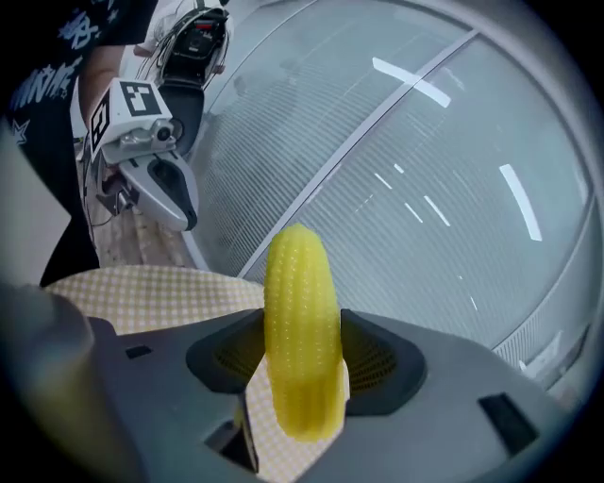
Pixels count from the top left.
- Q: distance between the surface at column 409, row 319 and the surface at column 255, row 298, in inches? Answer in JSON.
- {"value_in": 22}
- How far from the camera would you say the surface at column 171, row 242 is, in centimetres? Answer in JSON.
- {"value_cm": 93}
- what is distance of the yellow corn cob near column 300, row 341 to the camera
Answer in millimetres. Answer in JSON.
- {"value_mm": 68}
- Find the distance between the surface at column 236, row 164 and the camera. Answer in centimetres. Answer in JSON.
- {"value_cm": 68}
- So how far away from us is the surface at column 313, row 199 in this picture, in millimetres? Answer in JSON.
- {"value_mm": 533}
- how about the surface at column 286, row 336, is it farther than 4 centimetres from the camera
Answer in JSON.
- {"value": true}
